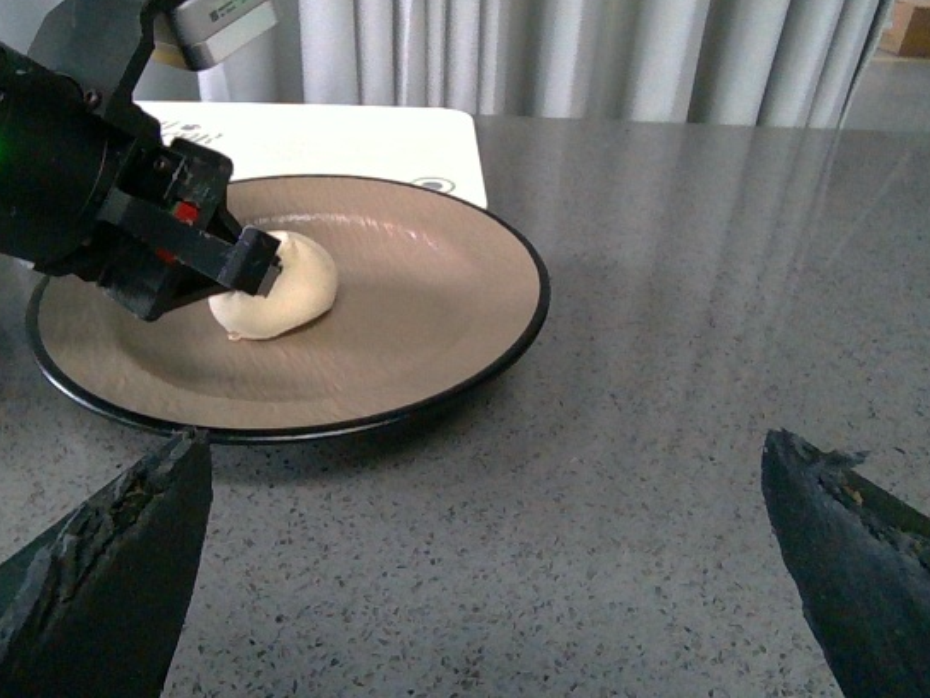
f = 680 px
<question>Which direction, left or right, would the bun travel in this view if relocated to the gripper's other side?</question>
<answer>Right</answer>
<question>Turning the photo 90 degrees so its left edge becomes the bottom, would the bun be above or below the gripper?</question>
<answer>Below</answer>
